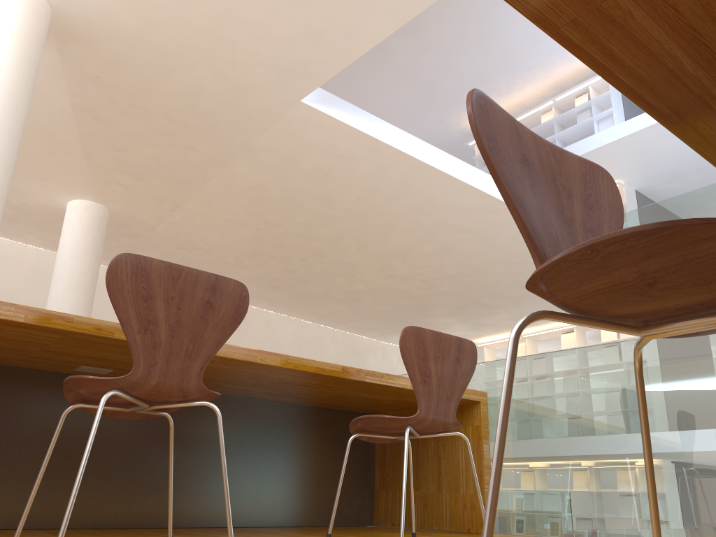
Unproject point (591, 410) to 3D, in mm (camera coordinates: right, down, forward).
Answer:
(965, 589, 2565)

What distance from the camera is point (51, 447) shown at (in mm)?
1602

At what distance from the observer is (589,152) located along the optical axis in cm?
871

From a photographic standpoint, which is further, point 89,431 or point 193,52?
point 193,52

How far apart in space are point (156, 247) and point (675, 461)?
6.59 meters

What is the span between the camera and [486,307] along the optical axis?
9049mm

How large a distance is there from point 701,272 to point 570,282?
13 cm

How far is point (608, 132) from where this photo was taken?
8525 millimetres

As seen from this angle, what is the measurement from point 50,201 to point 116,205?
679 mm

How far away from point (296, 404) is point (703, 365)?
1.77 meters

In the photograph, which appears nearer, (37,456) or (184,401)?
(184,401)

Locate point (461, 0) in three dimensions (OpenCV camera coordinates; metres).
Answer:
(1.49, -3.87, 8.95)

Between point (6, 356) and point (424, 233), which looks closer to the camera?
point (6, 356)

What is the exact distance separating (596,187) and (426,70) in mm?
10084

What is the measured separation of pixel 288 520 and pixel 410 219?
14.2 ft

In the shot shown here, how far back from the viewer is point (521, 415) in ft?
9.15

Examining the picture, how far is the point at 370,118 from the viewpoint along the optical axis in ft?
17.9

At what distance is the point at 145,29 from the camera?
4.26 meters

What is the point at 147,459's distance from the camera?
251cm

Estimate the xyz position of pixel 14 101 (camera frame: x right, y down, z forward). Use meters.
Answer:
(-2.04, -0.99, 3.68)

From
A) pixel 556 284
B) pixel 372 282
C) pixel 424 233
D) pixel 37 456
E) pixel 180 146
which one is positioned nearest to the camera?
pixel 556 284

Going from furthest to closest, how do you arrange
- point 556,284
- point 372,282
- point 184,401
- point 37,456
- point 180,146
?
1. point 372,282
2. point 180,146
3. point 37,456
4. point 184,401
5. point 556,284

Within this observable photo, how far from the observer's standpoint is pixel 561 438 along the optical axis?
8.61 feet
